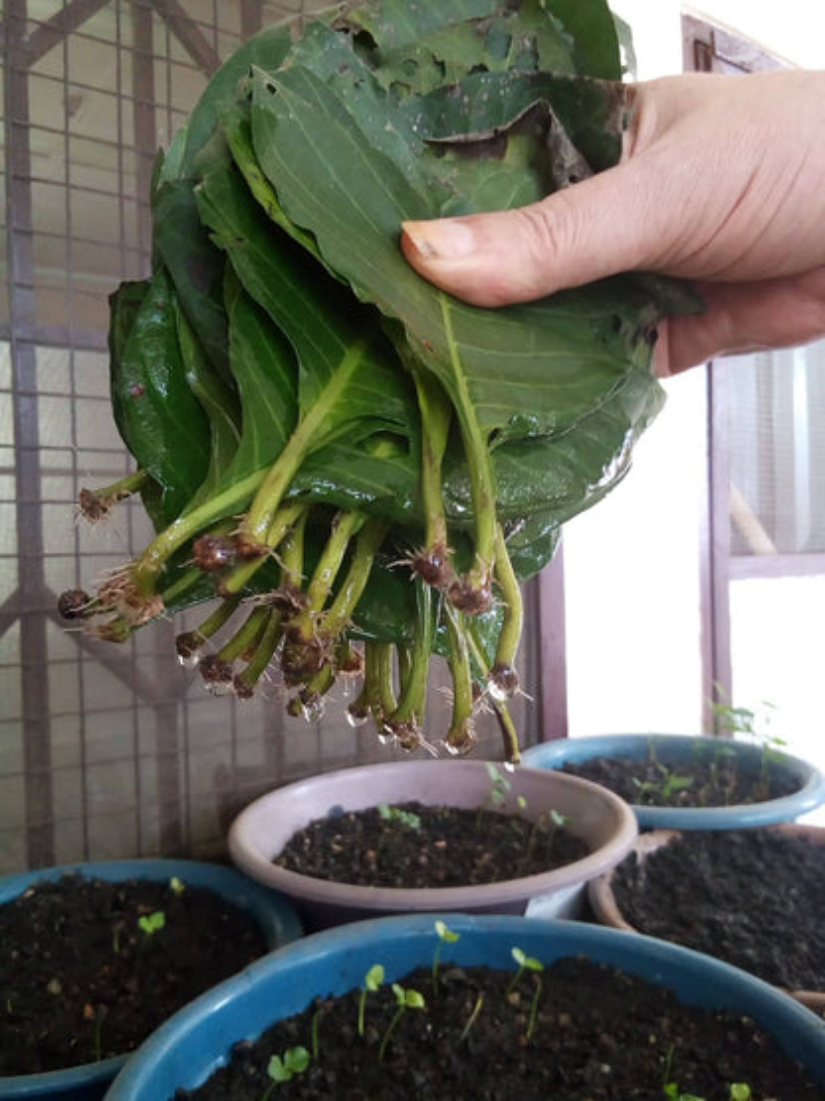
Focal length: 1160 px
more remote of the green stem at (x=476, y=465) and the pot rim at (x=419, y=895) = The pot rim.
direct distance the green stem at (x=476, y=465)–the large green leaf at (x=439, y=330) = 5.0 centimetres.
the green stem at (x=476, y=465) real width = 0.7 centimetres.
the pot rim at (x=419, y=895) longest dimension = 22.2 centimetres.
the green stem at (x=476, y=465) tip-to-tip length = 10.3 centimetres.
